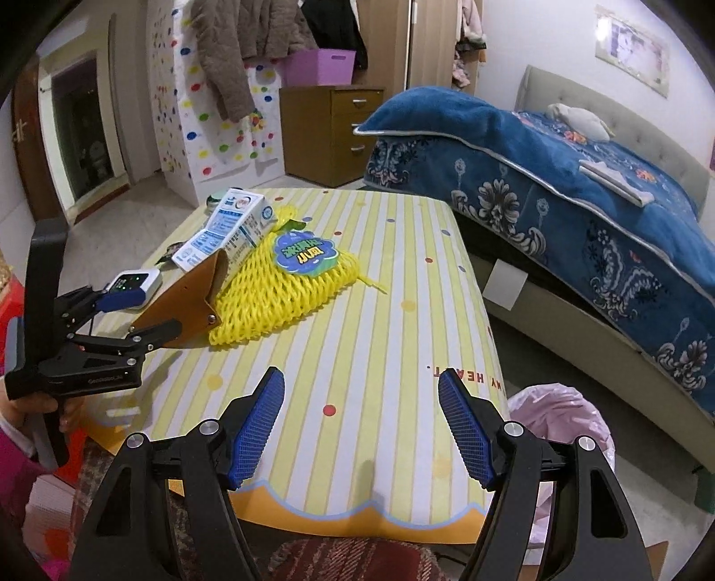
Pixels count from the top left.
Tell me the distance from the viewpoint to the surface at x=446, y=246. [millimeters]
about 354 mm
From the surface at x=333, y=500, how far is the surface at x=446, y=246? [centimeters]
about 32.1 cm
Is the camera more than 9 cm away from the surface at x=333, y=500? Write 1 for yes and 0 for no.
1
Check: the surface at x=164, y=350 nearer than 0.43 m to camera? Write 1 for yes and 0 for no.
1
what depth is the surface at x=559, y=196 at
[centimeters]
about 36.5 cm
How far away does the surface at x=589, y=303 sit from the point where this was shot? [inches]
about 17.2 in
